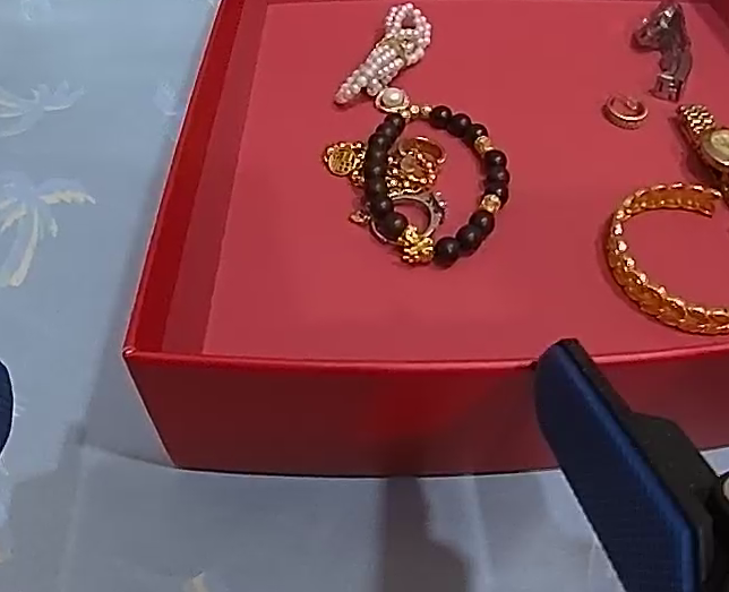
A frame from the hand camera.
Input: what's the real distance the spot at (137,110) to the spot at (522,131)
Use centimetres. Return JSON.
Output: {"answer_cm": 15.0}
Input: For this image, is the spot at (166,478) less than 12 centimetres away from the camera? Return JSON.
Output: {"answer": false}
Input: How much further away from here is the spot at (522,131) than the spot at (186,535) in centimetres? Return JSON.
Output: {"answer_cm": 9.6}
Input: Depth difference? the spot at (137,110) vs. the spot at (369,447). Use centimetres. Return JSON.
Output: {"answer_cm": 11.0}
